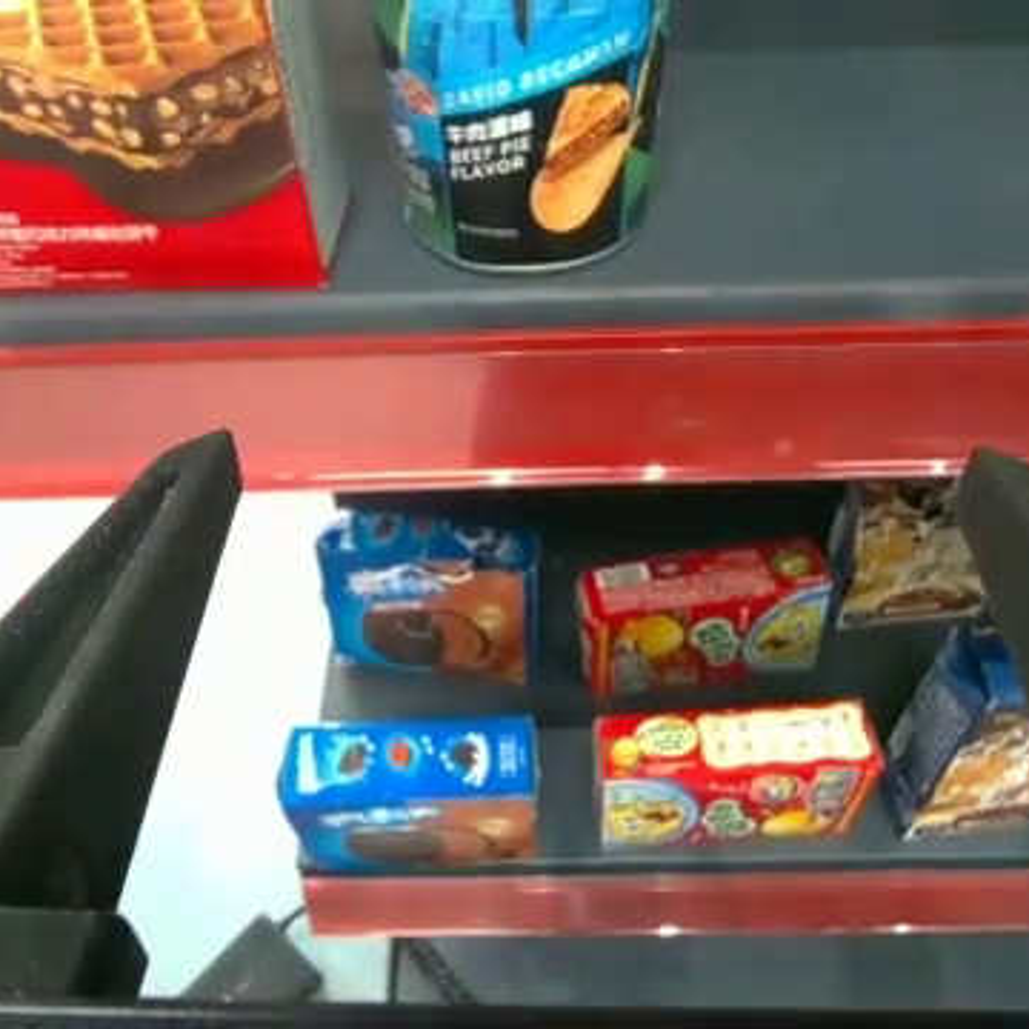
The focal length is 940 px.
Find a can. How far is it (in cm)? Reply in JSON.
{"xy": [527, 75], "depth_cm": 21.0}
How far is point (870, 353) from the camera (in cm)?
23.2
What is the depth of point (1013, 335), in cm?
23.1
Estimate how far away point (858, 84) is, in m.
0.304
